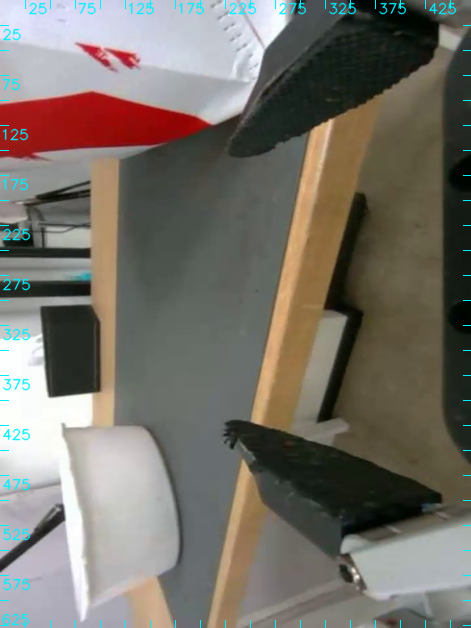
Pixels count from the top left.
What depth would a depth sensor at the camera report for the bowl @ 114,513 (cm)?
37.1cm
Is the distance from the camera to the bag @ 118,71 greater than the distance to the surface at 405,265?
no
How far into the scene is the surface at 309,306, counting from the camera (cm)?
24.4cm
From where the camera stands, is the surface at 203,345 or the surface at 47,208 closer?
the surface at 203,345
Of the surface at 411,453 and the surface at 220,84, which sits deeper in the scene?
the surface at 411,453
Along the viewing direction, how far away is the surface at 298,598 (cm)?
96.8cm
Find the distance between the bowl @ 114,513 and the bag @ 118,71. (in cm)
42.2cm
